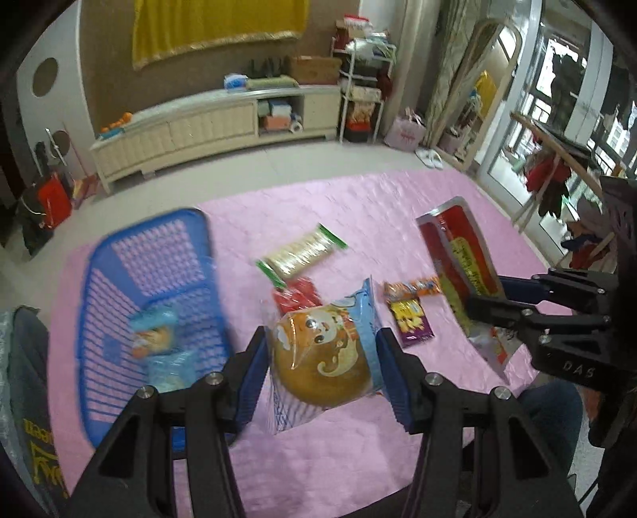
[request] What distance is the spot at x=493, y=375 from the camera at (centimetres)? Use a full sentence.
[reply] The spot at x=493, y=375 is at a depth of 28.3 centimetres.
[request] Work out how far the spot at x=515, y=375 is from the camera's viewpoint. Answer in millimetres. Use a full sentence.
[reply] Measured from the camera, the spot at x=515, y=375 is 280 millimetres away.
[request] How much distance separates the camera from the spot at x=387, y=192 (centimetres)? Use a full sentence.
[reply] From where the picture was taken, the spot at x=387, y=192 is about 52.4 centimetres away.
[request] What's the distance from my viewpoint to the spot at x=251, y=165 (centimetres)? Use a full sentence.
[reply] The camera is separated from the spot at x=251, y=165 by 131.1 centimetres.
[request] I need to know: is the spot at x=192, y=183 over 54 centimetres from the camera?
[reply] Yes
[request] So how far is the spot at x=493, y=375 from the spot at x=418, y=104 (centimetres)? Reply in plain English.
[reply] Straight-line distance, the spot at x=493, y=375 to the spot at x=418, y=104: 194.2 centimetres.
